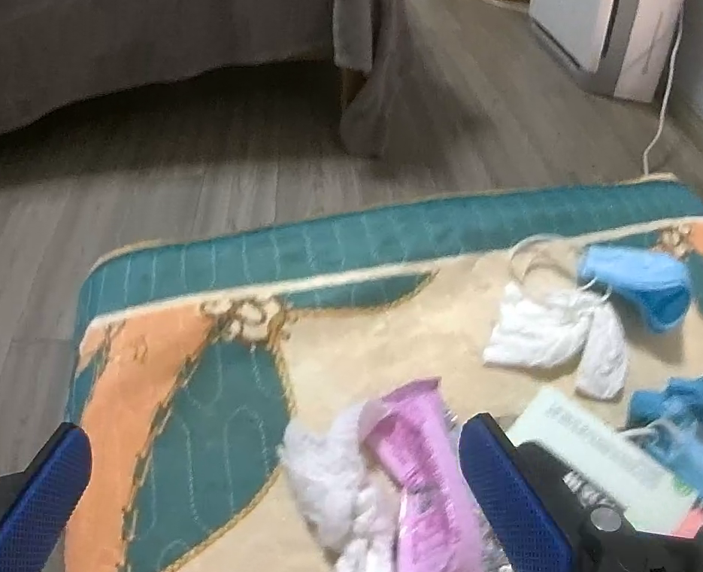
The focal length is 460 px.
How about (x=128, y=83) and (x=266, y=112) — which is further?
(x=266, y=112)

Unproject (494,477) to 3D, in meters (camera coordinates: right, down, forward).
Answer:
(0.033, 0.041, 0.093)

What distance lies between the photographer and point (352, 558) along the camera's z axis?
0.552 feet

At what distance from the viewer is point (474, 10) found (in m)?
1.207

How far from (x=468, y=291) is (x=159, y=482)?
0.656ft

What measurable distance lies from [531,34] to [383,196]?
886 mm

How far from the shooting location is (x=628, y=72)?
2.857 ft

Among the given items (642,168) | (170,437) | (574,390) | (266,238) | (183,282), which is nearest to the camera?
(170,437)

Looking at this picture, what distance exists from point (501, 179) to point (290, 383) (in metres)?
0.582

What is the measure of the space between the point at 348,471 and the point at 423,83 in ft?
2.846

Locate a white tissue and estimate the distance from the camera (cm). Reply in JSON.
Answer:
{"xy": [344, 535], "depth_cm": 17.0}

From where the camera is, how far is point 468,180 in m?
0.695

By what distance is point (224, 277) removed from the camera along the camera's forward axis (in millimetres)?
262

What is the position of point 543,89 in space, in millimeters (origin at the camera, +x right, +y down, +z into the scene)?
(440, -429, 905)

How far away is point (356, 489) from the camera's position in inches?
6.96

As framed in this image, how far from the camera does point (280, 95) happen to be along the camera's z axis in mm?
830

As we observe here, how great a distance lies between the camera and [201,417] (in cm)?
21.9

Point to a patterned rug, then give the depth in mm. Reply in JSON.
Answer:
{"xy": [201, 369], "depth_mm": 233}

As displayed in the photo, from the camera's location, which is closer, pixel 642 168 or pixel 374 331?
pixel 374 331
